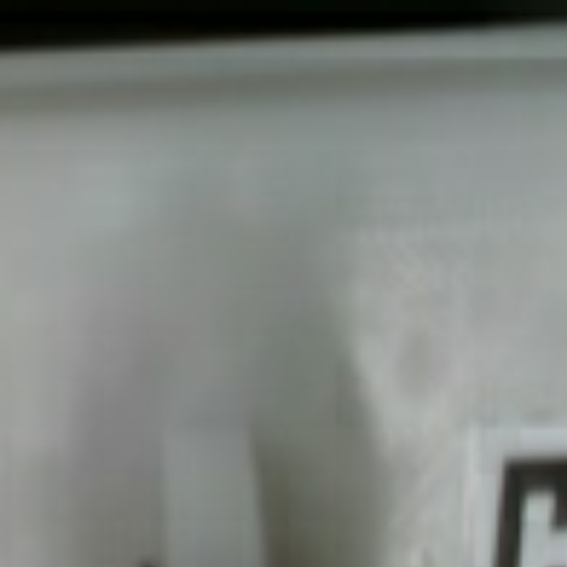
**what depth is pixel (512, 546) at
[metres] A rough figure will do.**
Looking through the camera, pixel (512, 546) is about 0.08 m away.

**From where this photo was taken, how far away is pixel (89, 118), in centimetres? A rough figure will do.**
Measured from the camera, pixel (89, 118) is 7 cm away.

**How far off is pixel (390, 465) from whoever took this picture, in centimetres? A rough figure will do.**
The estimated depth of pixel (390, 465) from the camera is 8 cm.

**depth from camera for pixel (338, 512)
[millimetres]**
From the viewpoint of this photo, pixel (338, 512) is 79 mm away.

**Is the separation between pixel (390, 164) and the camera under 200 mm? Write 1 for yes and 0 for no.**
1

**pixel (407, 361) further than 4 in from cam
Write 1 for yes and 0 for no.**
0

